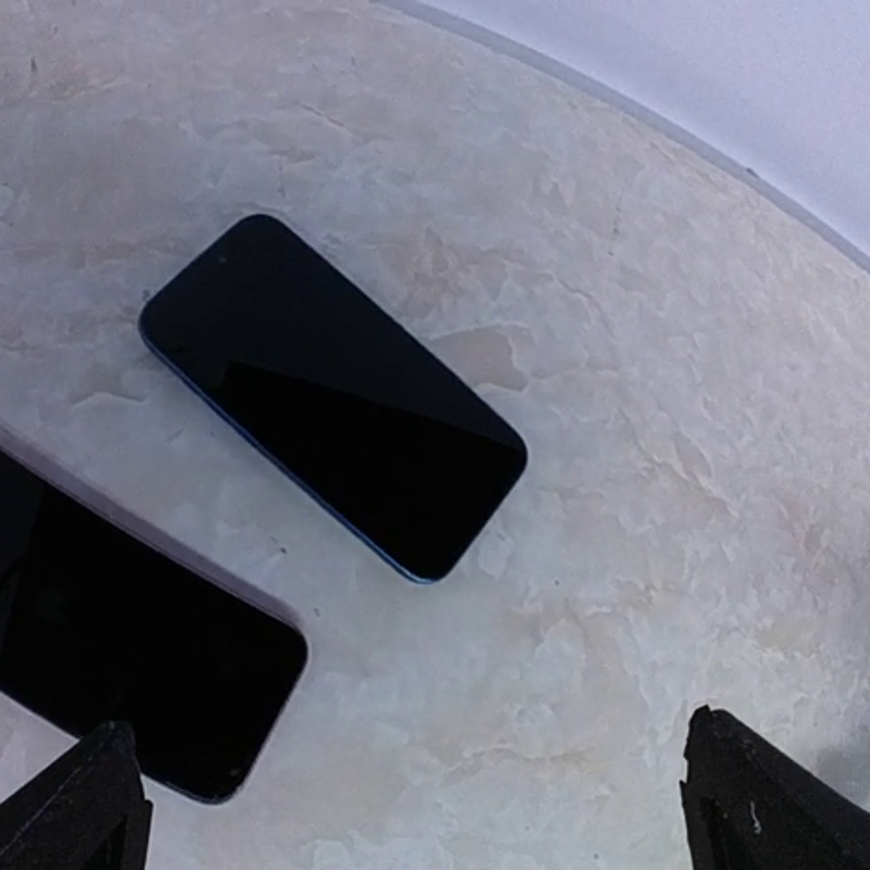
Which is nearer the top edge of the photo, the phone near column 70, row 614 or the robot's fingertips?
the phone near column 70, row 614

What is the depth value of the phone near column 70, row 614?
about 0.19 meters

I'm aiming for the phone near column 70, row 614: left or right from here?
left

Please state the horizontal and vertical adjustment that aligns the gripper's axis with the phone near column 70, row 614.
0.11 meters left; 0.05 meters down

